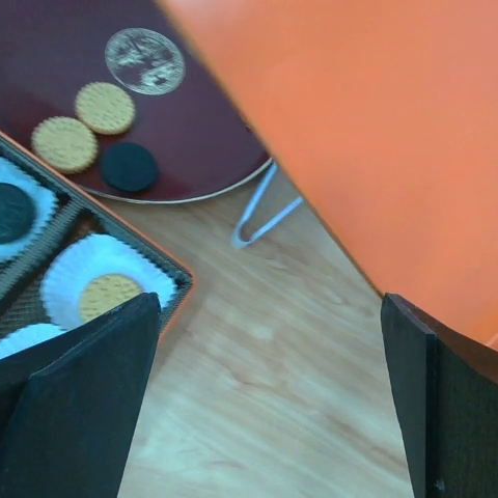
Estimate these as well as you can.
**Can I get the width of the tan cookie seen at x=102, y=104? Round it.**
Approximately 2 inches.

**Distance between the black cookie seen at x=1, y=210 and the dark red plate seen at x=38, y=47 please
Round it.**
Approximately 6 inches.

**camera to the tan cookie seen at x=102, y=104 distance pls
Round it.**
Approximately 15 inches.

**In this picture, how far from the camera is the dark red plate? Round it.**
Approximately 15 inches.

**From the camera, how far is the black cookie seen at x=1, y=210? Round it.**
Approximately 13 inches.

